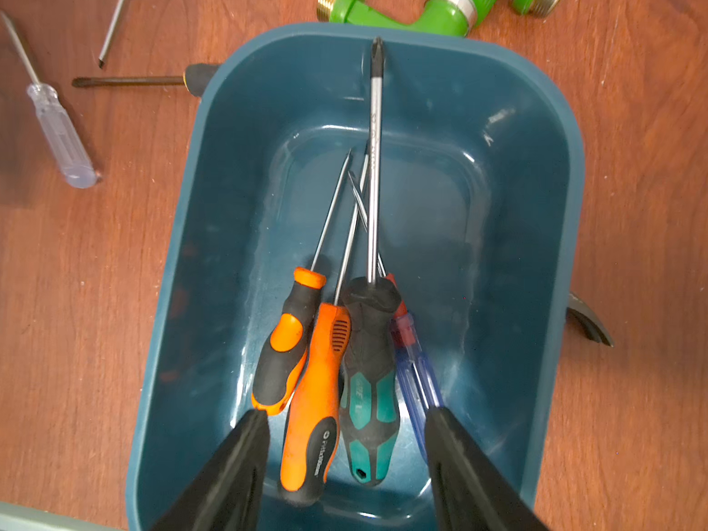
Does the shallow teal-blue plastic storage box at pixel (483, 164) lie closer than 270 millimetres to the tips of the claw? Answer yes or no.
Yes
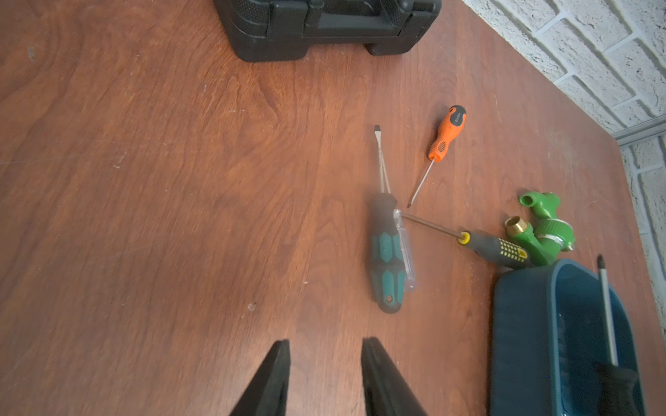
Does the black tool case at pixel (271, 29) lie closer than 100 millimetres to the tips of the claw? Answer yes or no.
No
